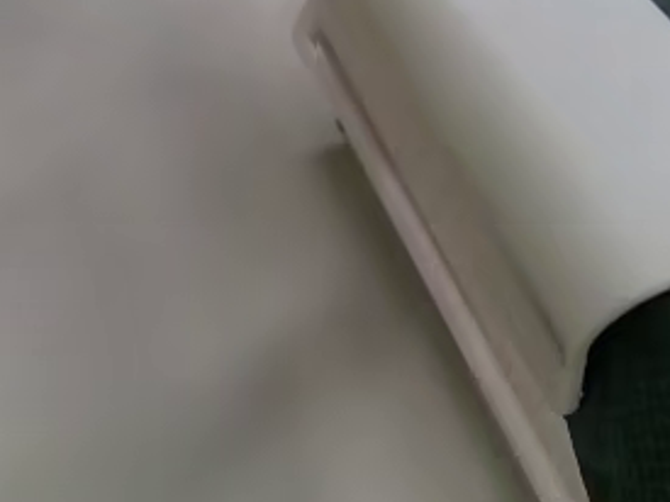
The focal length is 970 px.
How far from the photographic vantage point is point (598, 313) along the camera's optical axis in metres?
0.09

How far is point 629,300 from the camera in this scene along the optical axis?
86mm

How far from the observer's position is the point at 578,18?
0.325ft

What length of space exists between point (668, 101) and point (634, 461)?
0.03 meters

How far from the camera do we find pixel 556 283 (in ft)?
0.29

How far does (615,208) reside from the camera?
8.8 cm

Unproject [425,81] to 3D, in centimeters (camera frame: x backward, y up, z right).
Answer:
(-10.1, 1.7, 0.9)

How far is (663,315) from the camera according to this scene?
80 millimetres

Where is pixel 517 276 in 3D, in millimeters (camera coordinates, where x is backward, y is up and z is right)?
(-92, -2, 16)

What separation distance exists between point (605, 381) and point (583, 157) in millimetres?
19

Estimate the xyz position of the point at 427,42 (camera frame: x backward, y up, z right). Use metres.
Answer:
(-0.101, 0.021, 0.009)

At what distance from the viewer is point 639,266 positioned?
85 mm

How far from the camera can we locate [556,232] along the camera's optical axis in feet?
0.29

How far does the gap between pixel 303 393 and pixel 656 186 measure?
16.0 centimetres

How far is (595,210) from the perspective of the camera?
88mm
